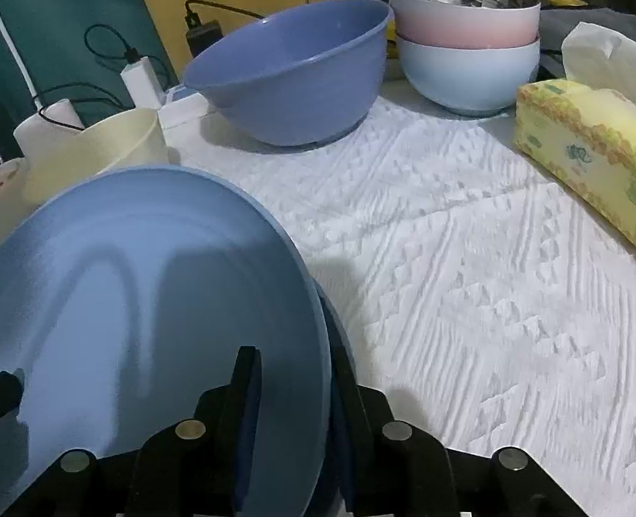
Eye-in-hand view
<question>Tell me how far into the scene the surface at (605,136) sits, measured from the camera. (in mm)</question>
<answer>Approximately 152 millimetres.</answer>
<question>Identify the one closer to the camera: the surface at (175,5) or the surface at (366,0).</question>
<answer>The surface at (366,0) is in front.</answer>
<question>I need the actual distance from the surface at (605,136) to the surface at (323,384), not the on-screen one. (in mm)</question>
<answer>186 millimetres or so.</answer>
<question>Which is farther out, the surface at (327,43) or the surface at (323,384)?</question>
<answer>The surface at (327,43), I'd say.</answer>
